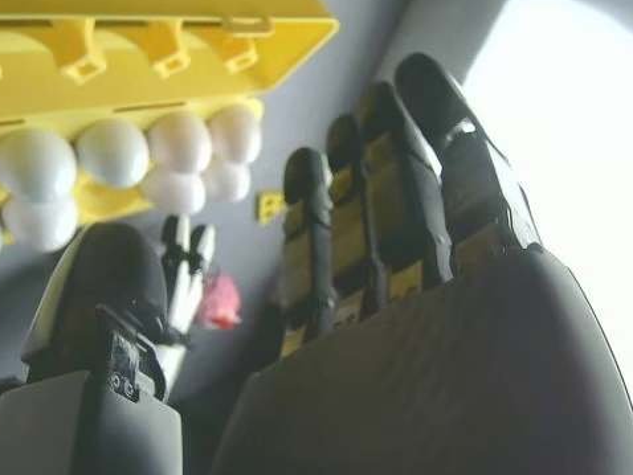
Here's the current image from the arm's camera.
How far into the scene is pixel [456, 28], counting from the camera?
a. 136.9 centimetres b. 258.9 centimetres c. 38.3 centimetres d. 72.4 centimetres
c
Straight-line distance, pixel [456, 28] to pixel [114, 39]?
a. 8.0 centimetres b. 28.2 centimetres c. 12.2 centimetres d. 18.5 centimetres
b
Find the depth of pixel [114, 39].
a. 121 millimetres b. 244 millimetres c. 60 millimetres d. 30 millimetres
b
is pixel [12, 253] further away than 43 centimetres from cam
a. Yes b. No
b
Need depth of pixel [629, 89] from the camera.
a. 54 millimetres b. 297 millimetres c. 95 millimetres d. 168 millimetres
b
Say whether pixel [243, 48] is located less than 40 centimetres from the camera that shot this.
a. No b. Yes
b
